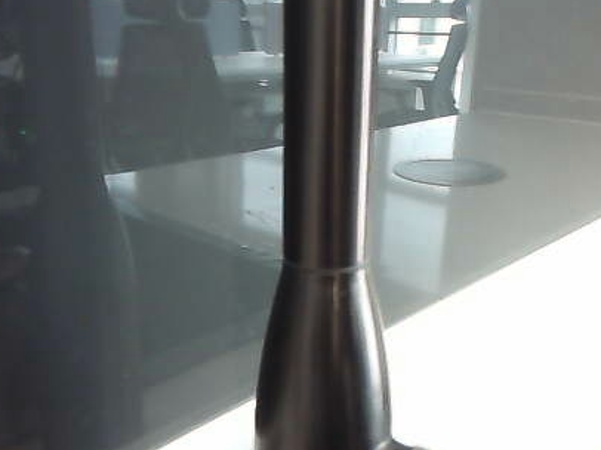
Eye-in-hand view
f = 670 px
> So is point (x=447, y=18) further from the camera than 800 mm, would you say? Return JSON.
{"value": false}
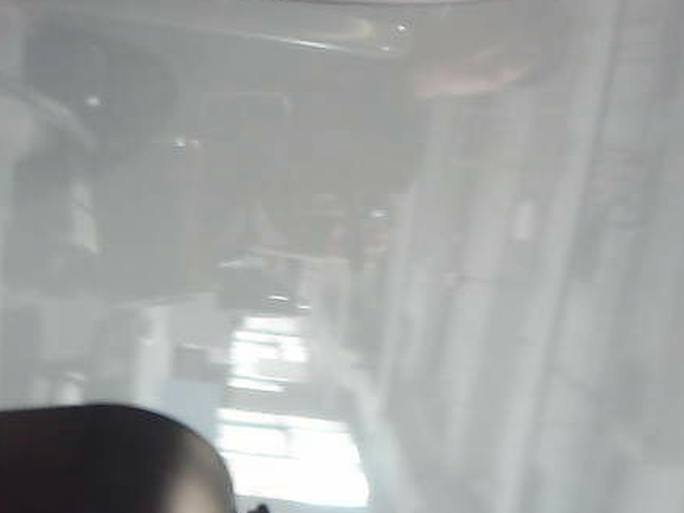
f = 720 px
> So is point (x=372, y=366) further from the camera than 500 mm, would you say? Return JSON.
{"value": false}
